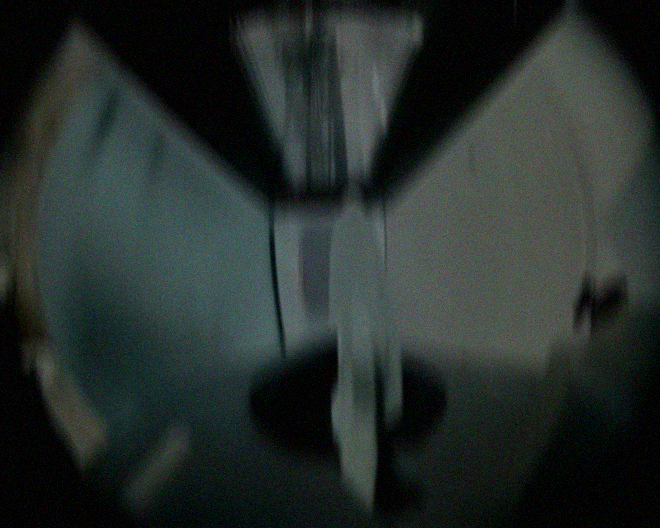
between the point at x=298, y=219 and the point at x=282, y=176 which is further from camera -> The point at x=298, y=219
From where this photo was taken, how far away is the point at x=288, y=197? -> 252 mm
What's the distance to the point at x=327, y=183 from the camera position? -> 233 mm
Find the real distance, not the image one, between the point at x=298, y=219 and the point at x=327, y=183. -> 110 mm
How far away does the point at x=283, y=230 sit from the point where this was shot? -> 305 mm
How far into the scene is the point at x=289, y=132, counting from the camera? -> 124 mm
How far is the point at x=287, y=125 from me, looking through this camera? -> 114 mm
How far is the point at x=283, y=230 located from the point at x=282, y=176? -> 125 mm
